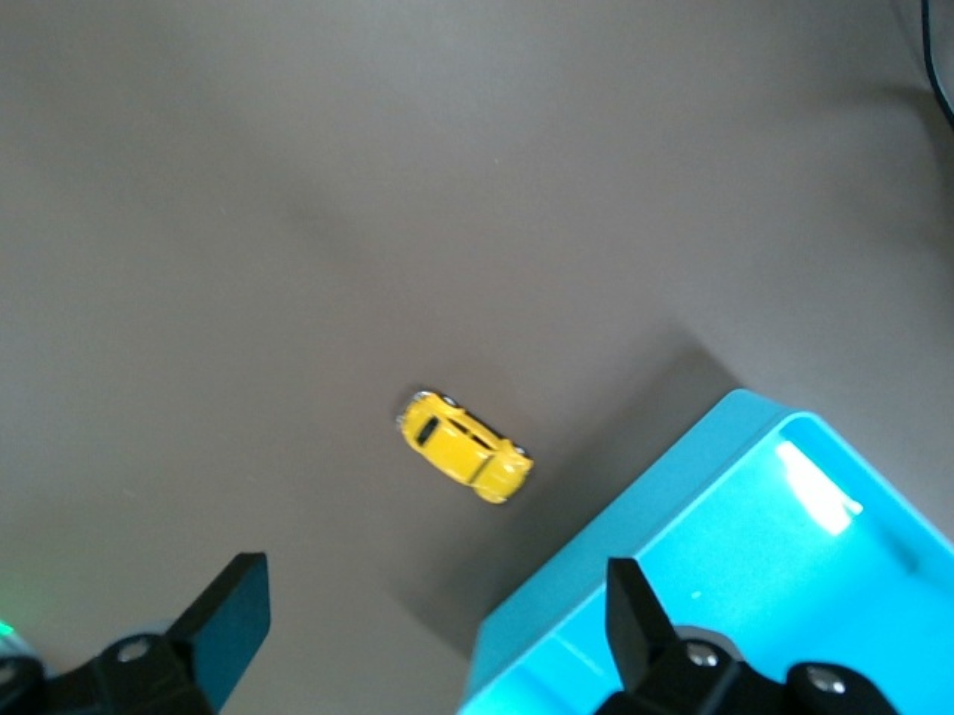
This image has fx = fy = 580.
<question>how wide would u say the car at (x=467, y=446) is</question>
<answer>About 4.9 centimeters, judging by the image.</answer>
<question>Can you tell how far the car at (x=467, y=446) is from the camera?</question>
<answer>Maybe 43.7 centimeters.</answer>
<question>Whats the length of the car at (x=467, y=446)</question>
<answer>It's 10.6 centimeters long.</answer>
